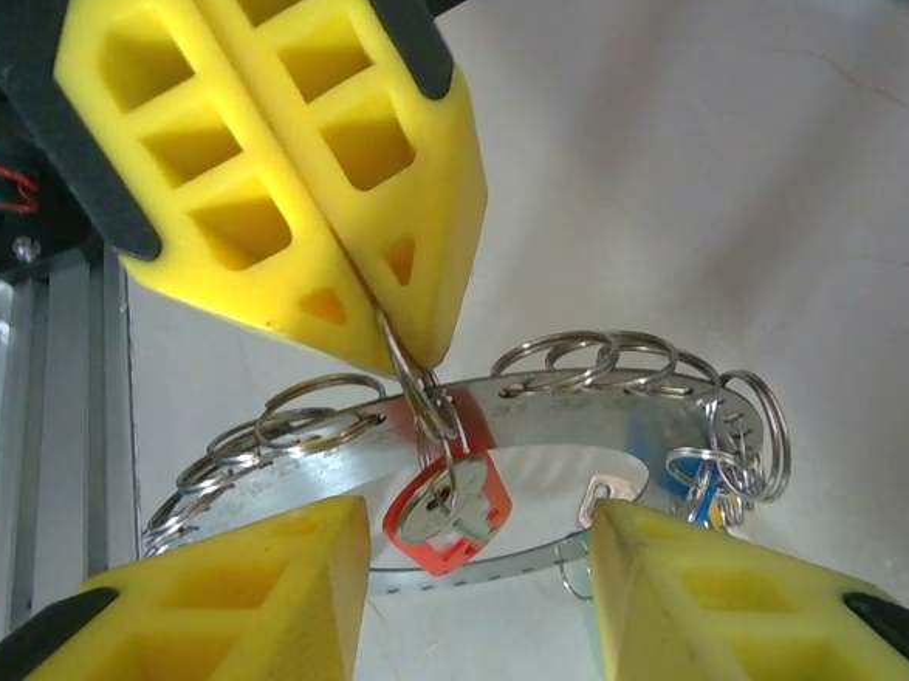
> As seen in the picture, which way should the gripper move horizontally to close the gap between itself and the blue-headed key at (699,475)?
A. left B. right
B
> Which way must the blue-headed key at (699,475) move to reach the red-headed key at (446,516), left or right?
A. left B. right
A
